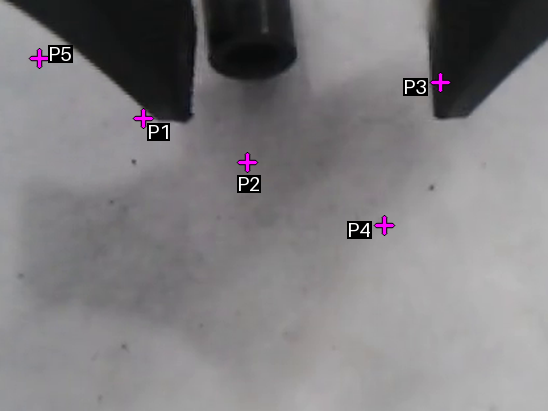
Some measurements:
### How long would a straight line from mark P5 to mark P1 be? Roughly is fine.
3 centimetres.

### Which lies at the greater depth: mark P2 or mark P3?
Mark P2.

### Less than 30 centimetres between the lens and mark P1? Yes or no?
Yes.

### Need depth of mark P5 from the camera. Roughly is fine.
15 centimetres.

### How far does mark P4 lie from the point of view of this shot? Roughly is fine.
13 centimetres.

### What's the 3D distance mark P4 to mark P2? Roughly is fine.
3 centimetres.

